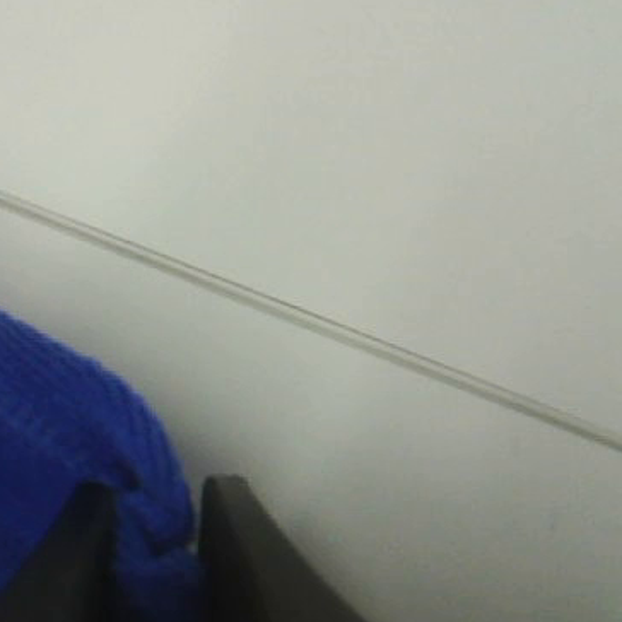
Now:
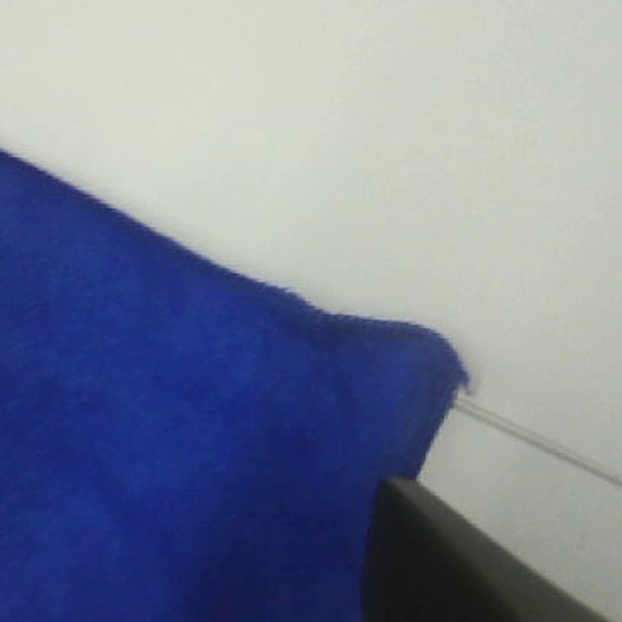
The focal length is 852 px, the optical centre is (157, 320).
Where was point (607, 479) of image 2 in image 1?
[554, 427]
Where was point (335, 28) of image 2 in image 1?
out of view
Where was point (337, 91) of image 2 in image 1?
out of view
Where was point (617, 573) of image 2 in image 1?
[580, 553]
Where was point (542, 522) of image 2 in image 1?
[474, 492]
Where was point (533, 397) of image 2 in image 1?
[449, 326]
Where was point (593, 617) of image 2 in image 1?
on the gripper
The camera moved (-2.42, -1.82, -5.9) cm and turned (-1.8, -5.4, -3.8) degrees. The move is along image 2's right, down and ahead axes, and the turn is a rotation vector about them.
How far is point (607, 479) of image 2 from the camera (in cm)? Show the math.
Same point in image 1: (554, 427)
Lens distortion: small
With the camera's turn undone = (554, 427) rotated by (1.8, 5.4, 3.8) degrees = (647, 435)
Shift in y = 435 - 479 = -44 px
Pixels from centre = 435 - 320 = 115 px
Depth = (focal length × move down - pixels from centre × move ahead) / shift = (852 × (-1.82) - 115 × (-5.9)) / (-44) = (-1550.64 - (-678.5)) / (-44) = -872.14 / (-44) = 19.8 cm
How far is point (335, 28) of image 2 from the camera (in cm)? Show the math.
Same point in image 1: out of view, so can't triangulate
Estimated depth ≈ 25.6 cm
